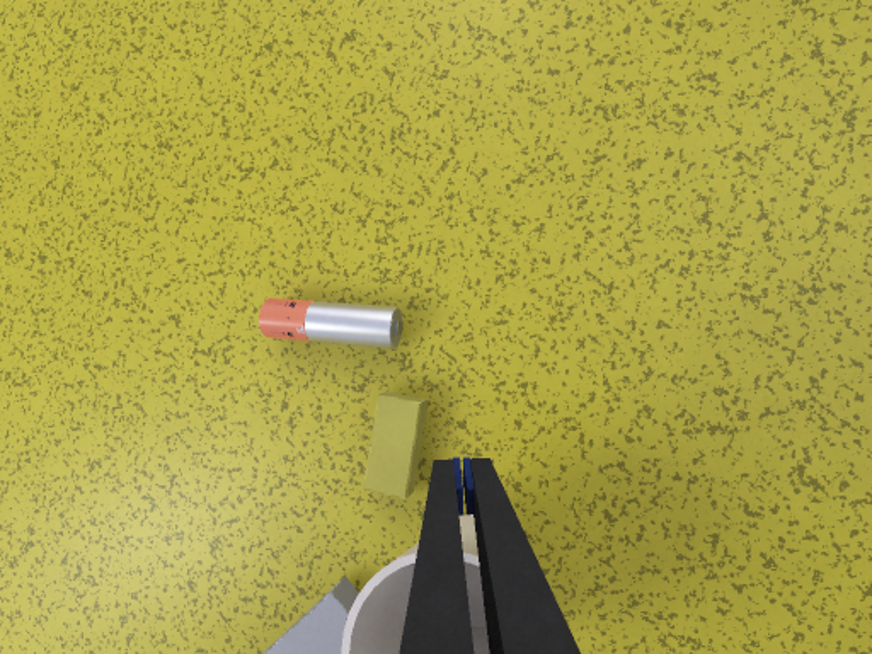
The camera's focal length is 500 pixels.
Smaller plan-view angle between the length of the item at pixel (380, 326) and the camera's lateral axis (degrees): 5°
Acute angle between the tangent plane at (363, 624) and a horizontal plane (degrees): 81°
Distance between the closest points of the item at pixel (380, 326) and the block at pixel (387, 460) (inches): 0.9 inches
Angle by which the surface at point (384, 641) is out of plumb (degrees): 9°
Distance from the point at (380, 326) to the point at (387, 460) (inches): 2.5 inches
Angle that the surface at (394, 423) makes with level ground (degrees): 0°
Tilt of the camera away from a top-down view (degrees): 13°
